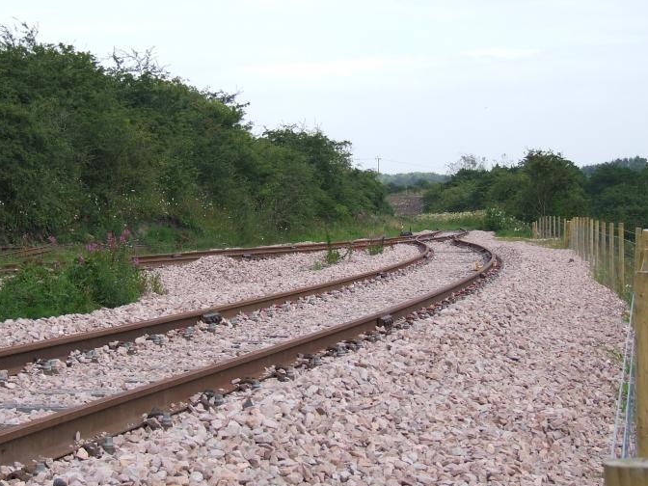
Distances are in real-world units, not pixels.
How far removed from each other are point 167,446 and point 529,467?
2.47 meters

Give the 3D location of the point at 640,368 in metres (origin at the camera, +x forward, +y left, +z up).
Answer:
(4.98, -1.78, -0.71)

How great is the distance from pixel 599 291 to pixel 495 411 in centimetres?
1012

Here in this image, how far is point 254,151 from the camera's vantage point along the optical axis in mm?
43557

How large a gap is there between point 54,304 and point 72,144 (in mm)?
17331

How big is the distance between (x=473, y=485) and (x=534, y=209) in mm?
58846

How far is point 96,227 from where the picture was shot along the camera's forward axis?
28.4 meters

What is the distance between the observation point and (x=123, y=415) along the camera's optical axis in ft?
20.3

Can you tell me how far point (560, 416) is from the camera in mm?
7278

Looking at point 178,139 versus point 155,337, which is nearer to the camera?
point 155,337

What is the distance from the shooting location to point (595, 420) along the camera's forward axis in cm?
754

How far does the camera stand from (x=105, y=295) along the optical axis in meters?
14.1

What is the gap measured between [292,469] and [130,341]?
199 inches

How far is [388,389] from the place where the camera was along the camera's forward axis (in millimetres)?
7507

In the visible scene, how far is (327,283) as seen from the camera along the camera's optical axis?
51.7 ft

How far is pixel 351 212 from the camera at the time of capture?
189 feet

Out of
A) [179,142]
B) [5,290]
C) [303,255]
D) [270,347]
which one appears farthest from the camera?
[179,142]

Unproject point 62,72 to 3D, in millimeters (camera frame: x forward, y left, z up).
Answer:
(30869, 9273, 6029)

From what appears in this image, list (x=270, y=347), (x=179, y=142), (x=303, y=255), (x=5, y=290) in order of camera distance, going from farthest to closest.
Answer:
1. (x=179, y=142)
2. (x=303, y=255)
3. (x=5, y=290)
4. (x=270, y=347)

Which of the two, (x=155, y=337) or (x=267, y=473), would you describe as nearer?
(x=267, y=473)

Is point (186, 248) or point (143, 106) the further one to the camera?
point (143, 106)

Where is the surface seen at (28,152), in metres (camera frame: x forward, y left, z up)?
(24.86, 8.44, 2.57)

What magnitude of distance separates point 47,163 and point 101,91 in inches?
289
